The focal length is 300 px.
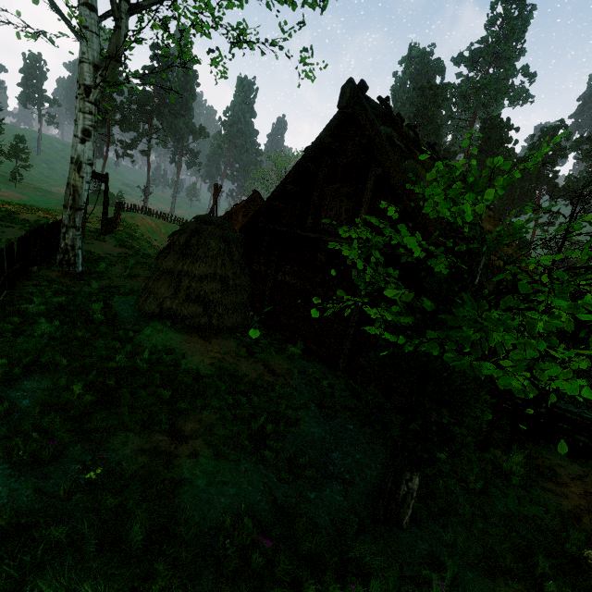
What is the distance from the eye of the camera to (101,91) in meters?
9.17

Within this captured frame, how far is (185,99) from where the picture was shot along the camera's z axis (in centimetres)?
7325

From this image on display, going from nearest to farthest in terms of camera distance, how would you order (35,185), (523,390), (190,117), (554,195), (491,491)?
(523,390) → (491,491) → (554,195) → (35,185) → (190,117)

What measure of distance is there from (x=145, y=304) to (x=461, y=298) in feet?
25.0

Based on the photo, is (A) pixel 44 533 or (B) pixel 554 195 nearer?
(A) pixel 44 533

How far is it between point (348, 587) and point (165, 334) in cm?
613

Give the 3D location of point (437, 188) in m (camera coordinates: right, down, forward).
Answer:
(1.24, -0.94, 2.59)

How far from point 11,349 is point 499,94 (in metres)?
82.2

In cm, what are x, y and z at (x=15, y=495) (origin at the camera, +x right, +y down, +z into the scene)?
(-323, 229, 340)

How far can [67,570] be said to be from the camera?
2.84m

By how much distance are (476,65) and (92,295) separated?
96323mm

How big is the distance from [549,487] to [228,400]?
6.41 m

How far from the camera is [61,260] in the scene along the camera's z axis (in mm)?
9852

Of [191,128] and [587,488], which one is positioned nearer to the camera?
[587,488]

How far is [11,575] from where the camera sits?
265 centimetres

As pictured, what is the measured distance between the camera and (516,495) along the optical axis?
17.2 ft

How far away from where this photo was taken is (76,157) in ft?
30.6

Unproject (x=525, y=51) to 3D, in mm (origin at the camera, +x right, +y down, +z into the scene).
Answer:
(49797, -53003, 64125)

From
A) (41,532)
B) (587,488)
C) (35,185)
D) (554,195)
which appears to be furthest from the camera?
(35,185)

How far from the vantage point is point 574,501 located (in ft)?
17.6

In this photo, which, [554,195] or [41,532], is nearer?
[41,532]

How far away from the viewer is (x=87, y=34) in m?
8.64

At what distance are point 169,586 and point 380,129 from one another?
9386 millimetres
